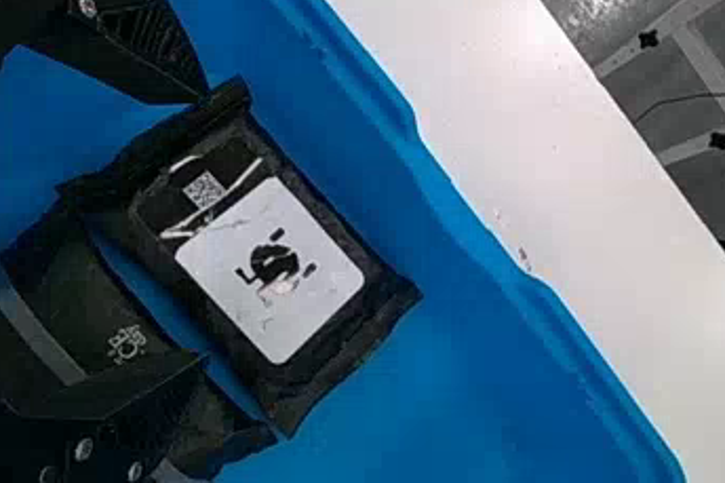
**Question:** Does the white label at (264, 260) fit in 3 cm of space side to side?
(A) Yes
(B) No
**Answer:** B

**Question:** Depth to the black packet at (209, 205), please.
(A) 2 cm
(B) 4 cm
(C) 9 cm
(D) 20 cm
**Answer:** D

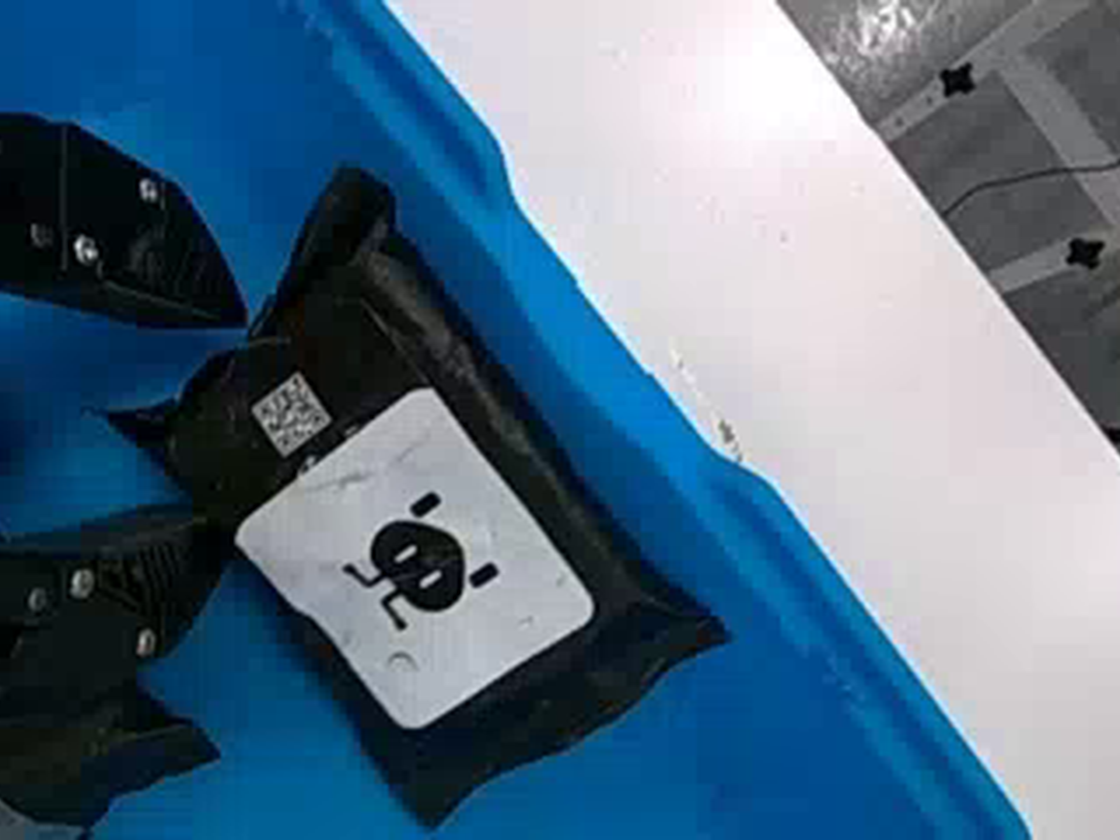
**Question:** Depth to the black packet at (348, 439), please.
(A) 10 cm
(B) 27 cm
(C) 17 cm
(D) 43 cm
**Answer:** C

